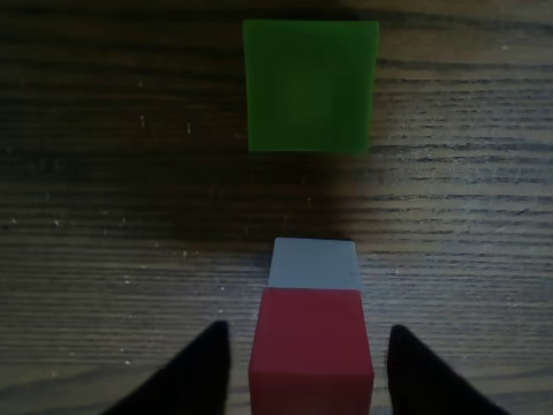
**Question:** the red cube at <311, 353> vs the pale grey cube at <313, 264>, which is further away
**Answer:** The pale grey cube

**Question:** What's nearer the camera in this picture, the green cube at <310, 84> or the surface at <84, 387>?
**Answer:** The green cube at <310, 84>

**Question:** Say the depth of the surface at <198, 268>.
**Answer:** 12.9 centimetres

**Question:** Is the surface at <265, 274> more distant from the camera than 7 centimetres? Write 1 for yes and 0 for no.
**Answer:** 1

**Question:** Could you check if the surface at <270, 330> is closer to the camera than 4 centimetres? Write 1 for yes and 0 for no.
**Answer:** 0

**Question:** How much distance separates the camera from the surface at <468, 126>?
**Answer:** 10.1 centimetres

